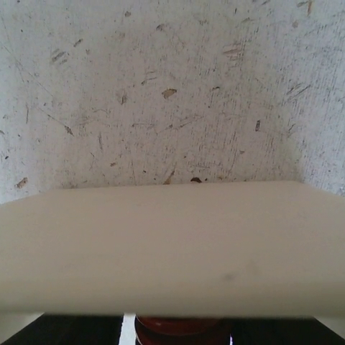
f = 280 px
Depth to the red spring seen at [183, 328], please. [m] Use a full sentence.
The distance from the camera to the red spring seen at [183, 328] is 0.073 m.
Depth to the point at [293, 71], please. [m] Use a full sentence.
The distance from the camera to the point at [293, 71] is 0.087 m.
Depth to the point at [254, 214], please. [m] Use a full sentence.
The distance from the camera to the point at [254, 214] is 0.064 m.
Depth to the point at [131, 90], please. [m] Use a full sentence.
The distance from the camera to the point at [131, 90] is 0.094 m.
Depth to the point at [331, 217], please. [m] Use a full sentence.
The distance from the camera to the point at [331, 217] is 0.059 m.
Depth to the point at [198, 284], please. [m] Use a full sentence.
The distance from the camera to the point at [198, 284] is 0.038 m.
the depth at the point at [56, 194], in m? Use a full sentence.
In camera coordinates, the point at [56, 194] has a depth of 0.093 m.
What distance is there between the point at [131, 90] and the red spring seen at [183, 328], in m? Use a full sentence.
The red spring seen at [183, 328] lies at a distance from the point at [131, 90] of about 0.074 m.
